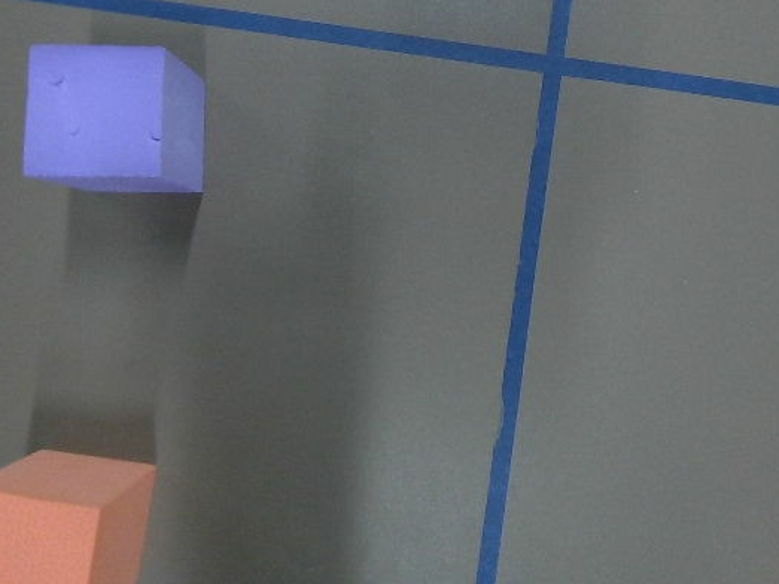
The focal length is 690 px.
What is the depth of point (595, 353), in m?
0.371
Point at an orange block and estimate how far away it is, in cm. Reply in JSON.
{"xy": [57, 517], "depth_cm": 29.5}
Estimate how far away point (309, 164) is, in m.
0.372
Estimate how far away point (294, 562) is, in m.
0.361
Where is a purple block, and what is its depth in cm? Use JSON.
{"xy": [113, 110], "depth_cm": 31.0}
